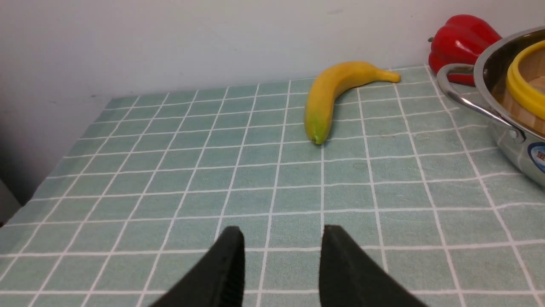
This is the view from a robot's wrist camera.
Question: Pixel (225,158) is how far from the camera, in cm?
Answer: About 43.3 cm

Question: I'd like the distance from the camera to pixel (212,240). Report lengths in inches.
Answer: About 13.3 in

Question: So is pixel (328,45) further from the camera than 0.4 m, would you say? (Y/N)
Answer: Y

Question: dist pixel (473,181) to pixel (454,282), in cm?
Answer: About 11.2 cm

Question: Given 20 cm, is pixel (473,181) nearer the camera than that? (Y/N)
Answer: N

